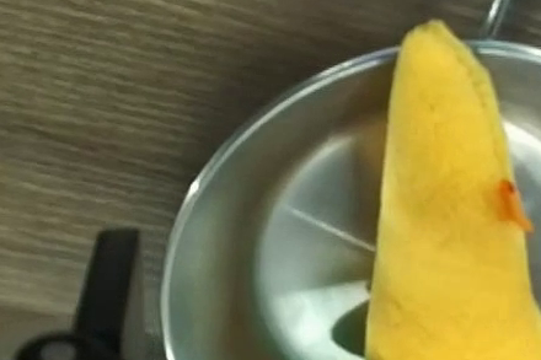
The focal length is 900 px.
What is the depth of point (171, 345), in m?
0.222
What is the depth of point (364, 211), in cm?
23.8
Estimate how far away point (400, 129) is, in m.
0.205
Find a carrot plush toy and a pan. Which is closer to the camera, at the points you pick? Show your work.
Carrot plush toy: pixel (454, 251), depth: about 20.2 cm
Pan: pixel (234, 232), depth: about 23.4 cm
Comparison: 20.2 < 23.4
Closer to the camera: carrot plush toy
